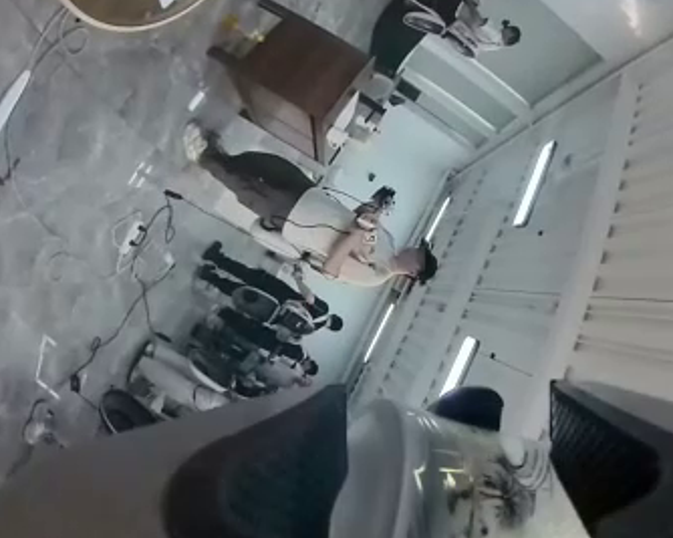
The nearer to the camera, of the point at (488,250) and the point at (357,156), is the point at (488,250).
Depth-wise, of the point at (512,355) and the point at (512,117), the nearer is the point at (512,355).
The point at (363,13) appears at a camera distance of 2.74 m.
Measured point to point, the point at (512,355) and the point at (466,297) are 1.41 m apart.
